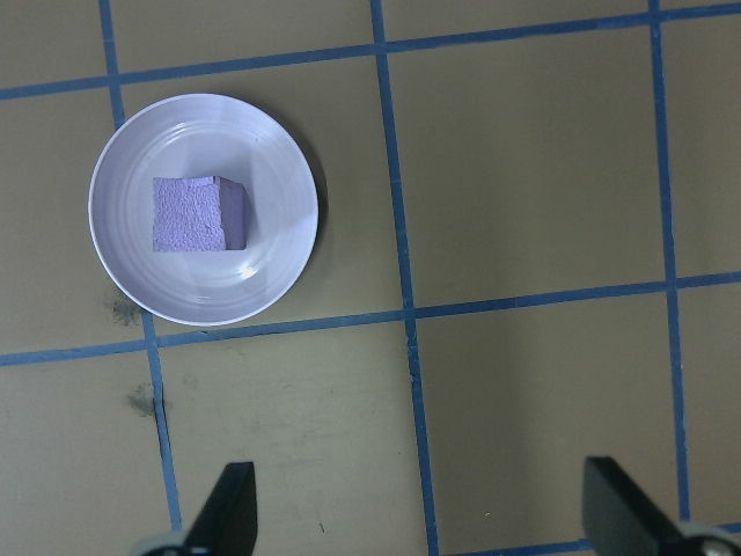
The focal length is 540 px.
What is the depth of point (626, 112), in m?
0.476
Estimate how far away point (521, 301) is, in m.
0.489
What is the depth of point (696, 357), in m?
0.491
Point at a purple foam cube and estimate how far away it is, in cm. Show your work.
Position in the image: (199, 211)
Endpoints: (154, 213), (243, 213)
Span in the image = 243 − 154 = 89 px
Physical span ≈ 7.4 cm
Depth = focal length × physical span / span in the image = 540 × 7.4 / 89 = 44.9 cm
